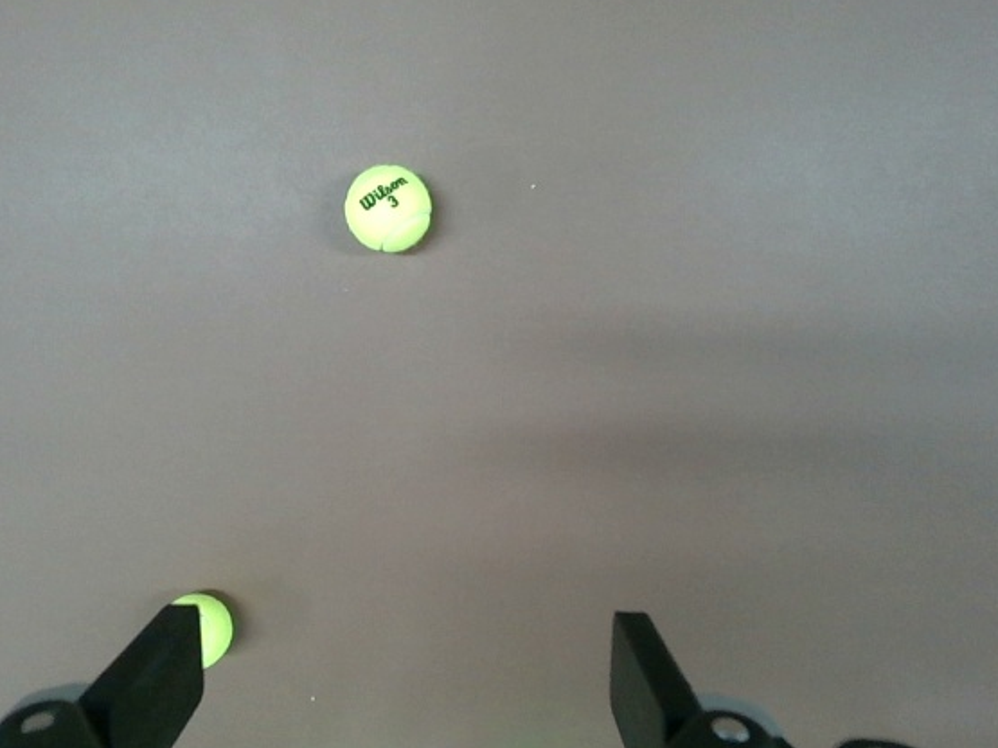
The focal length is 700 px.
**Question:** is the tennis ball seen at (387, 198) thinner than 200 millimetres across
**Answer:** yes

